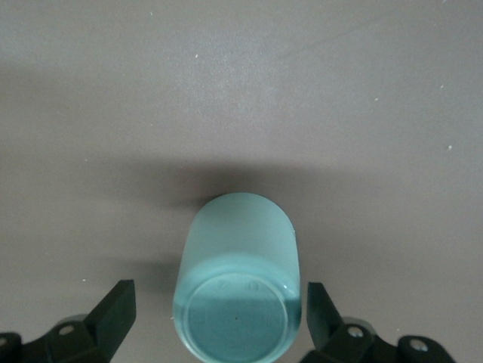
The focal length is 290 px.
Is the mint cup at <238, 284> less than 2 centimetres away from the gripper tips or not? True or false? false
